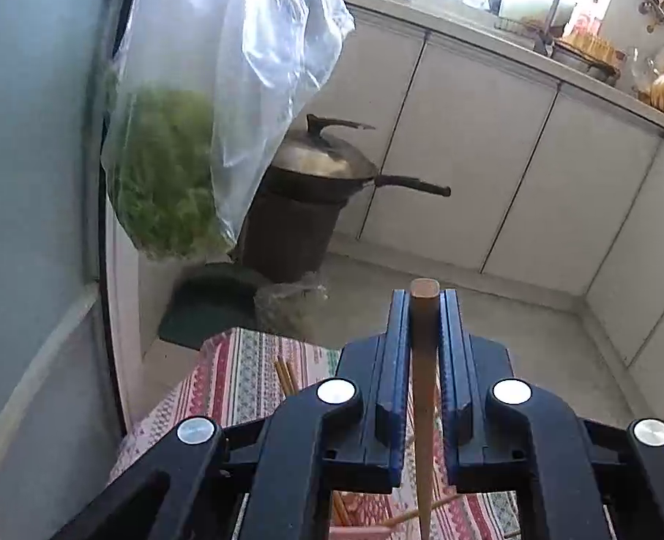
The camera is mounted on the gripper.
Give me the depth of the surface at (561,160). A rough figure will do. about 117 cm
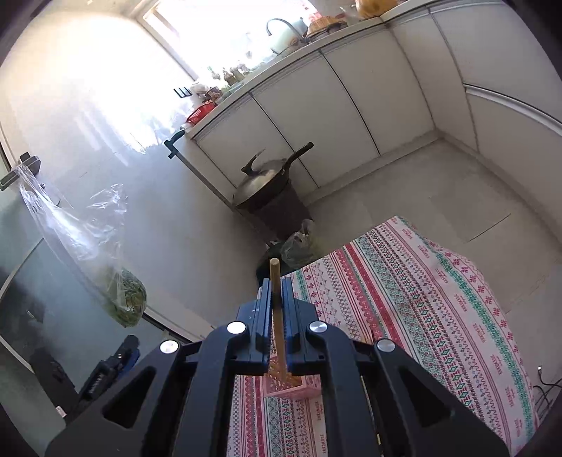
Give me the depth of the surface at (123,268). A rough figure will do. about 30 cm
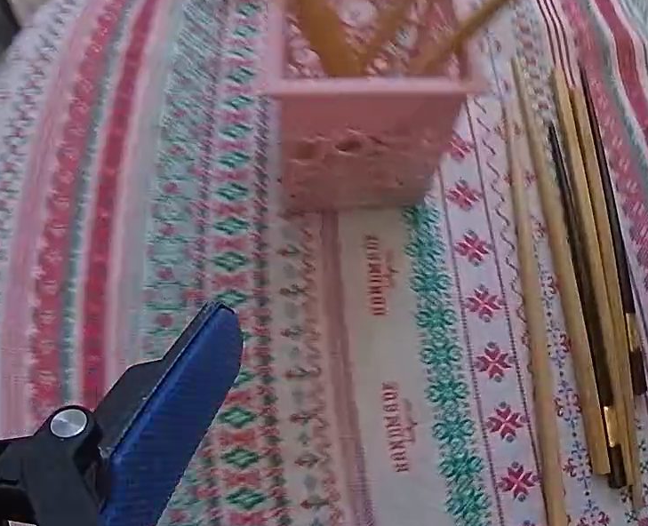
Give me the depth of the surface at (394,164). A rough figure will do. about 22 cm
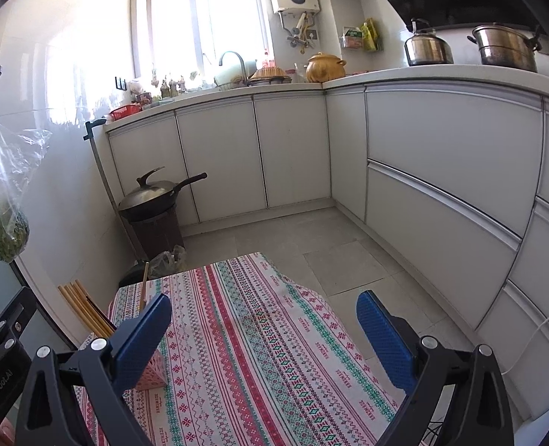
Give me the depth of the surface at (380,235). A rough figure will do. about 97 cm
